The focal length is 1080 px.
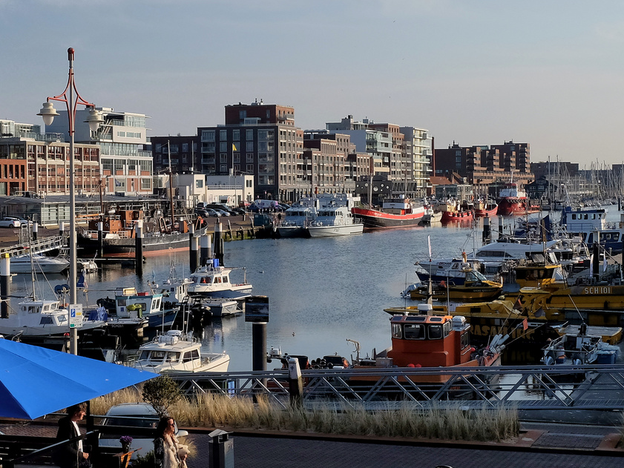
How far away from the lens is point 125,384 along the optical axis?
12.1 meters

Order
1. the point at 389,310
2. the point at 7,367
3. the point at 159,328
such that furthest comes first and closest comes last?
the point at 159,328, the point at 389,310, the point at 7,367

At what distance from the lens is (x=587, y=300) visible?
178 ft

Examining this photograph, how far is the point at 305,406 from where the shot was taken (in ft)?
68.8

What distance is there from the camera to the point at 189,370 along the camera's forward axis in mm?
36159

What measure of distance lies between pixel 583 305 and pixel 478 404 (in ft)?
110

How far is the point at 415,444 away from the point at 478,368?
3763 mm

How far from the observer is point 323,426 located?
18.8 meters

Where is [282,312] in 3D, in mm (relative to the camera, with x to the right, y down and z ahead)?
(-1829, 4836, 66436)

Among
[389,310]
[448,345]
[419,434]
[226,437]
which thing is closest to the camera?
[226,437]

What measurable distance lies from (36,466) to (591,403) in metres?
18.0

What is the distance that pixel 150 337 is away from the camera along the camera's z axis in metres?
54.4

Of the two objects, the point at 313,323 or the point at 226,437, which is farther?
the point at 313,323

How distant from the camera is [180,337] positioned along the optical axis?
43319 millimetres

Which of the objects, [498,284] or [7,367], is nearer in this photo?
[7,367]

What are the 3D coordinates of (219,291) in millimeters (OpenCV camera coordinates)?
(-5461, 3395, 64076)

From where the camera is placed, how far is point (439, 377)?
95.5 ft

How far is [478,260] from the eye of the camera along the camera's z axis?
245ft

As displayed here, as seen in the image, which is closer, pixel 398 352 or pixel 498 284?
pixel 398 352

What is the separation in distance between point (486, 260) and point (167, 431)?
64252 mm

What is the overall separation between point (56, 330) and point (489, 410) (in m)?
32.0

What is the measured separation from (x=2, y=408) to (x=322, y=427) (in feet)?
30.2

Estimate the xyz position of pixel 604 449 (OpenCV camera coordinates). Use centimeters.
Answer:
(451, 334, 1684)
